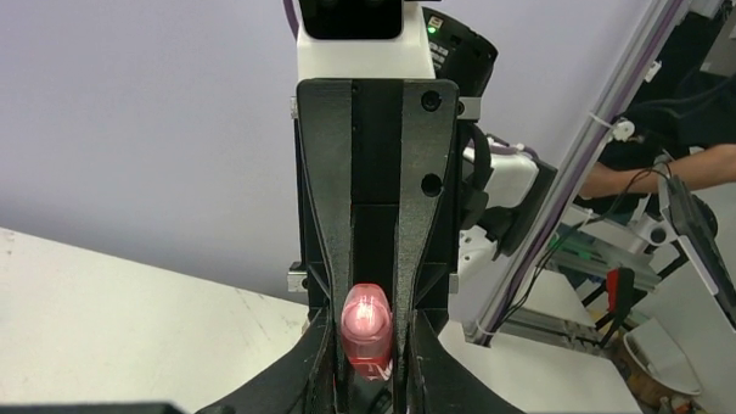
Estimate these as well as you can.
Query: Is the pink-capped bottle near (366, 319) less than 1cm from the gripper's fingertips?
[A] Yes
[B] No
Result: B
